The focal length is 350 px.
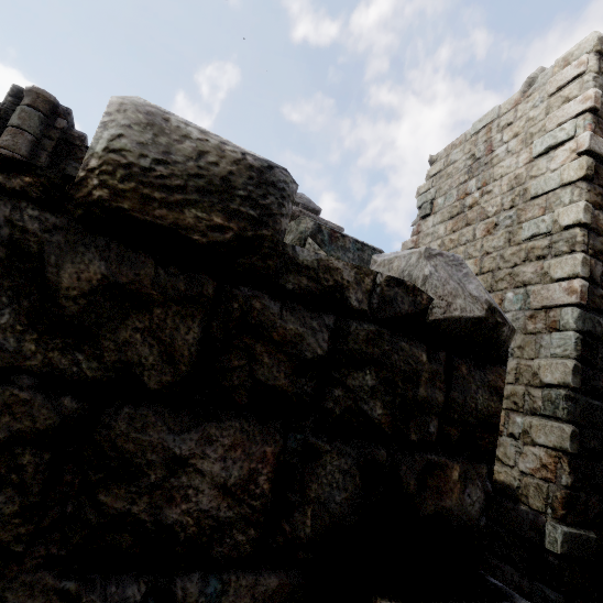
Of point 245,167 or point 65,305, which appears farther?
point 245,167

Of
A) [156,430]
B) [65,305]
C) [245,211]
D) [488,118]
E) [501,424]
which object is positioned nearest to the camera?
[65,305]

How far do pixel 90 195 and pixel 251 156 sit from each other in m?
0.52

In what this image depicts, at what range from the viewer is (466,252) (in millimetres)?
7617

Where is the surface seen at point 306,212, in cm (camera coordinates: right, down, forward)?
(5, -94, 372)

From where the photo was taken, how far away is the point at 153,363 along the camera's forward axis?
1.10 metres

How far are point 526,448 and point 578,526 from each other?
1000mm

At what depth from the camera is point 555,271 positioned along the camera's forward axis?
5512mm

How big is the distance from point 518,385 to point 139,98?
247 inches

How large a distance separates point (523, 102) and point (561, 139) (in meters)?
1.80

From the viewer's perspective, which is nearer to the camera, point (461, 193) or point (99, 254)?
point (99, 254)

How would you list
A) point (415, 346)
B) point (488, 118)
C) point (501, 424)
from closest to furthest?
point (415, 346)
point (501, 424)
point (488, 118)

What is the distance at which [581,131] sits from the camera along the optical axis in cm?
587

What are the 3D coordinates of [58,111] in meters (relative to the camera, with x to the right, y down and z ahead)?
(-6.24, -4.87, 8.93)

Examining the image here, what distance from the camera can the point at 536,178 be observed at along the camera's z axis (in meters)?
6.45

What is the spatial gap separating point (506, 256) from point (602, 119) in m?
2.60

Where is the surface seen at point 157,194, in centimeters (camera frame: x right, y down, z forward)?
(-44, -33, 107)

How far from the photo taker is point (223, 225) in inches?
45.4

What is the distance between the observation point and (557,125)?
6.30 meters

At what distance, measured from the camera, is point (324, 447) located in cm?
135

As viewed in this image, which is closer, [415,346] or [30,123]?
[415,346]

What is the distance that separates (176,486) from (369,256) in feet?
7.89

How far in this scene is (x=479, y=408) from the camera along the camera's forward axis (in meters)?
1.76
